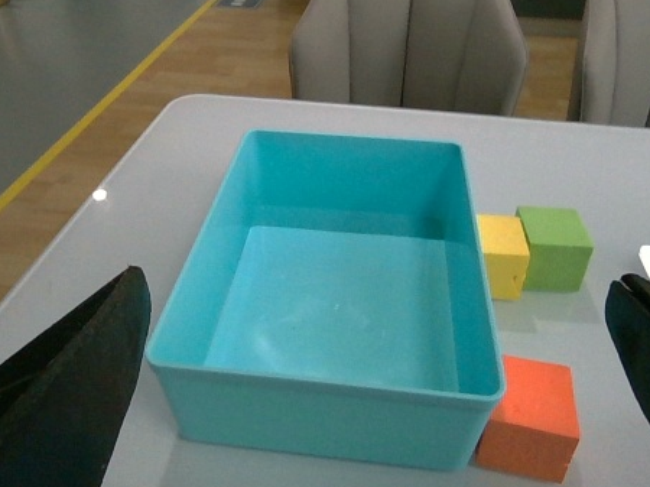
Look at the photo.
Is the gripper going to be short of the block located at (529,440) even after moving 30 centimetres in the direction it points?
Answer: No
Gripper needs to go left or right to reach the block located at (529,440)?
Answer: The answer is right.
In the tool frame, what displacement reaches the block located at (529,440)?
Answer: Move 13.6 centimetres to the right, 29.3 centimetres down and 17.4 centimetres forward.
